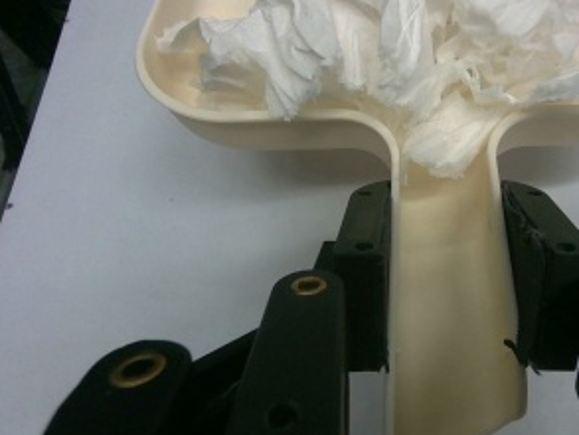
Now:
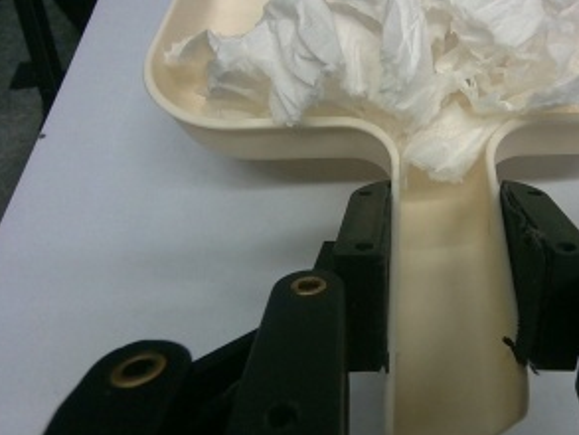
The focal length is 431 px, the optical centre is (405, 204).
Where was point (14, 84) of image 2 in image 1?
out of view
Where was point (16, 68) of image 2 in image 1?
out of view
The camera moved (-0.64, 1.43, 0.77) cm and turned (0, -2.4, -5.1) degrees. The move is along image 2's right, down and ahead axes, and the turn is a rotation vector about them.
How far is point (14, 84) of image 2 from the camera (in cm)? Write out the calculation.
Same point in image 1: out of view, so can't triangulate
Estimated depth ≈ 109.7 cm
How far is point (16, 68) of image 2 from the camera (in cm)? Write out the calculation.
Same point in image 1: out of view, so can't triangulate
Estimated depth ≈ 112.8 cm
